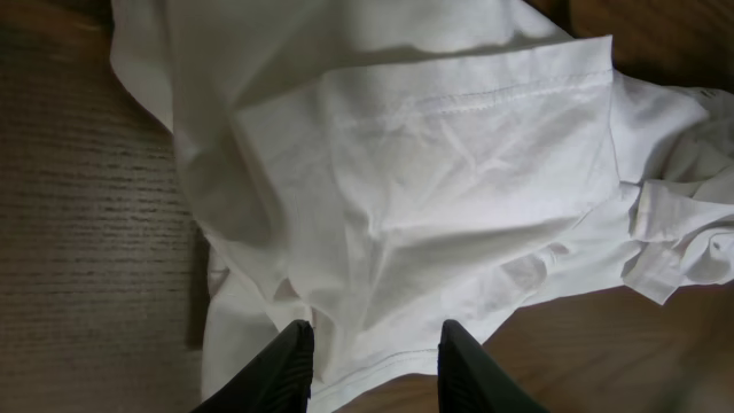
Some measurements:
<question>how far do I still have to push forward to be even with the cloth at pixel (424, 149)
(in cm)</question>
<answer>8.5 cm</answer>
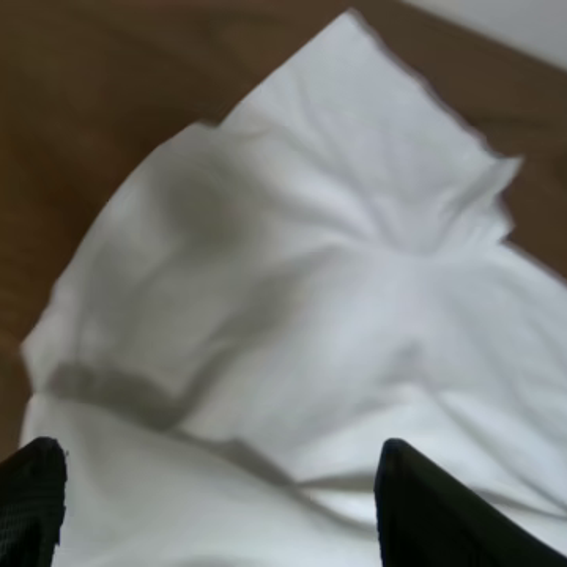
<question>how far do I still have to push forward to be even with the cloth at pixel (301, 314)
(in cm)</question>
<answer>19.0 cm</answer>
